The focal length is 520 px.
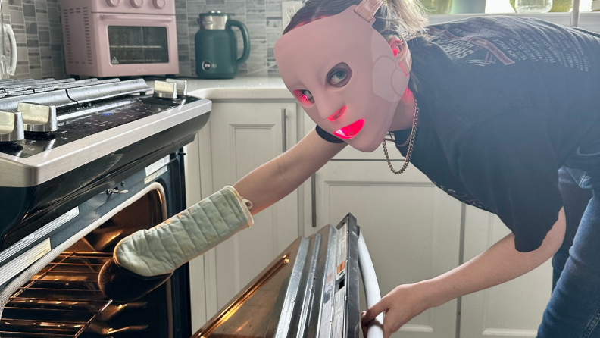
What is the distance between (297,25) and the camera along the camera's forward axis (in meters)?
0.64

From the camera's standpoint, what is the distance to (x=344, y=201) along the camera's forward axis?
146cm

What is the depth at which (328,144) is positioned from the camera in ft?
2.84

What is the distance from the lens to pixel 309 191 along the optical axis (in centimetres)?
147

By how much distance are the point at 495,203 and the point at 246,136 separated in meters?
0.92

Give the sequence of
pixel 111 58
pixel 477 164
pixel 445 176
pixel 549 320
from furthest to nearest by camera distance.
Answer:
pixel 111 58 → pixel 549 320 → pixel 445 176 → pixel 477 164

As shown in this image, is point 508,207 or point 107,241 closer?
point 508,207

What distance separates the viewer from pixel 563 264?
98 cm

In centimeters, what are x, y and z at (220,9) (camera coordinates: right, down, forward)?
(-29, -58, 187)

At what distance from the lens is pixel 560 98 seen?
2.24 ft

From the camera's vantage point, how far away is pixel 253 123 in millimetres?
1419

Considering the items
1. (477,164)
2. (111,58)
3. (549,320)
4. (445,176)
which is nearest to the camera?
(477,164)

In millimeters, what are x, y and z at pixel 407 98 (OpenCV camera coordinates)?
(144, -93, 687)

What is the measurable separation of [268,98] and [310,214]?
1.15ft

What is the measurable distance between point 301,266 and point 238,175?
0.68m

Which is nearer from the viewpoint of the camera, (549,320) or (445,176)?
(445,176)

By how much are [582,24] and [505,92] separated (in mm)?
1229

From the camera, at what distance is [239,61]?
174 centimetres

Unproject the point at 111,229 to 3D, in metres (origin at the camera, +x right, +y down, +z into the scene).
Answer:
(-0.35, 0.11, 0.97)

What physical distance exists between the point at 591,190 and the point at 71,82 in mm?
925

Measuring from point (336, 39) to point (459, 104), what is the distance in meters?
0.17

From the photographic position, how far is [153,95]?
1.03m

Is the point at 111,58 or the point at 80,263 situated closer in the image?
the point at 80,263
